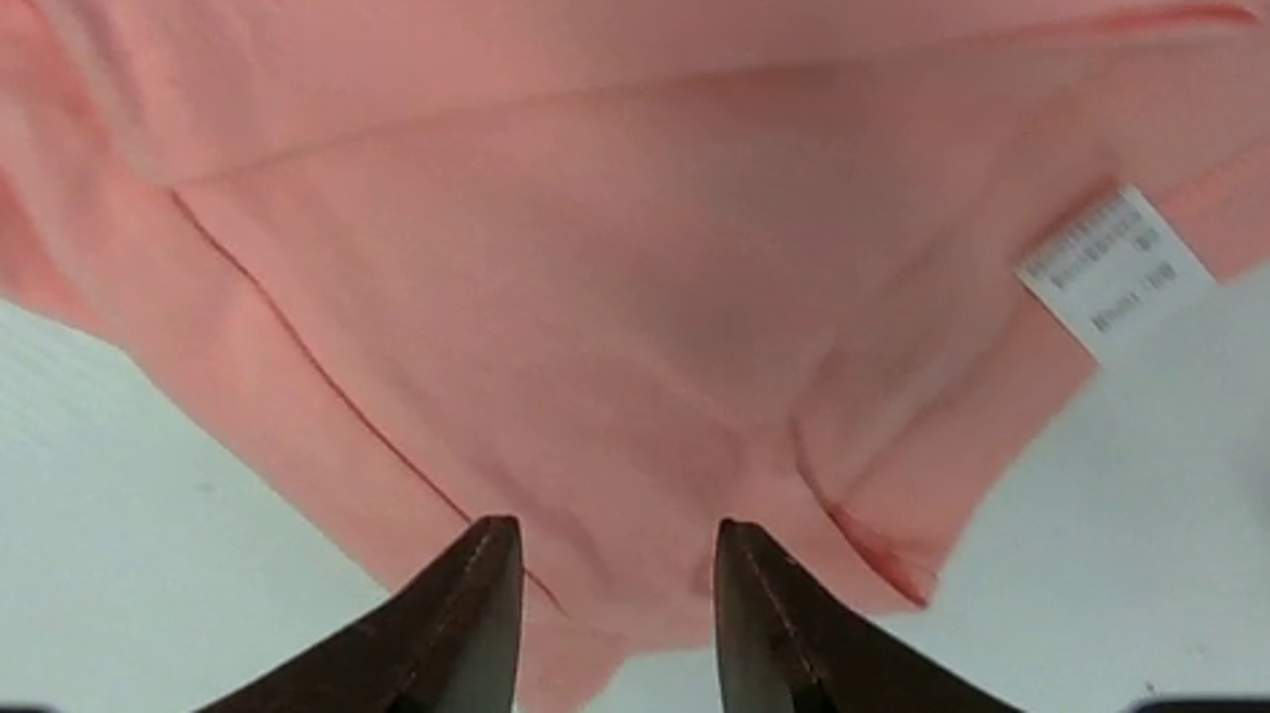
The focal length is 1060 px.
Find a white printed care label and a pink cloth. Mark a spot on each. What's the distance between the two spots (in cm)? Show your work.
White printed care label: at (1117, 273), depth: about 19.2 cm
Pink cloth: at (566, 141), depth: about 18.6 cm
Difference across the image: about 10.3 cm
Depth difference = 19.2 - 18.6 = 0.6 cm
Total distance = sqrt(difference across the image^2 + depth difference^2) = sqrt(10.3^2 + 0.6^2) = 10.3 cm
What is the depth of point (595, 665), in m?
0.263
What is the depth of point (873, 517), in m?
0.243
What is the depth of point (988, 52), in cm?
18.2
